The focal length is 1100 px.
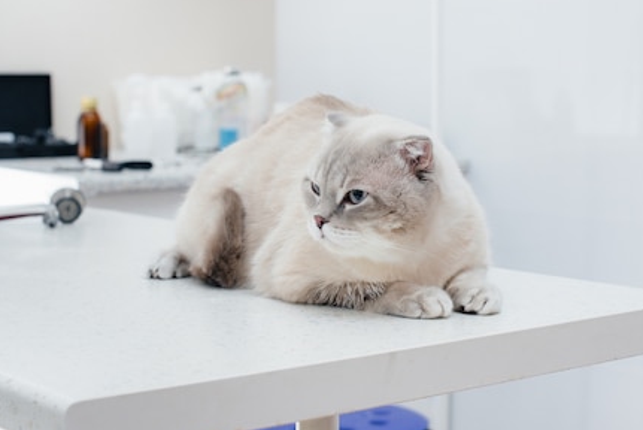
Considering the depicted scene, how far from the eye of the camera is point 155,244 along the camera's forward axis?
1.52 m

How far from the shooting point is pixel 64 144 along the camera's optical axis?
9.84 ft

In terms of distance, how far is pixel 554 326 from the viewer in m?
0.95

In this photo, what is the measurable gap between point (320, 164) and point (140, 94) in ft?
7.49

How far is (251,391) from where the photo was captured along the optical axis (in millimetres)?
771

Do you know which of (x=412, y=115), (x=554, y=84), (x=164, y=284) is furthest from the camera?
(x=412, y=115)

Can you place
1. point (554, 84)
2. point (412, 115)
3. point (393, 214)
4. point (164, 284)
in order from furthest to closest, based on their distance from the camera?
point (412, 115) > point (554, 84) > point (164, 284) > point (393, 214)

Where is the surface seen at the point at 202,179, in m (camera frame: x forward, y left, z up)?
(1.36, 0.15, 0.04)

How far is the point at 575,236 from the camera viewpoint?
2649mm

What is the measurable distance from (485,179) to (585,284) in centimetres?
172

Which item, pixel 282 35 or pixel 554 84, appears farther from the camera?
pixel 282 35

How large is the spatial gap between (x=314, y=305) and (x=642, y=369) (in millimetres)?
1638

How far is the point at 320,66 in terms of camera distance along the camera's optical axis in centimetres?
354

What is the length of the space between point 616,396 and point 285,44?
1.70 metres

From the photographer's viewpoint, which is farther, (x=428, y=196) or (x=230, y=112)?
(x=230, y=112)

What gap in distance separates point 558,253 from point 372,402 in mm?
1937

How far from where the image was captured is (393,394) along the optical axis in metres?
0.84

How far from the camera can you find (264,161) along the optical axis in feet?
4.21

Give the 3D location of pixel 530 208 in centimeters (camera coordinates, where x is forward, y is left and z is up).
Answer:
(276, -53, 2)

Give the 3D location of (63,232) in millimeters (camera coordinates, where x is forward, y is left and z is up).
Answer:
(1626, 378, -25)

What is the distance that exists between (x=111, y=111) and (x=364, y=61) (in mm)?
784

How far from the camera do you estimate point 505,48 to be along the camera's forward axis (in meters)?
2.81
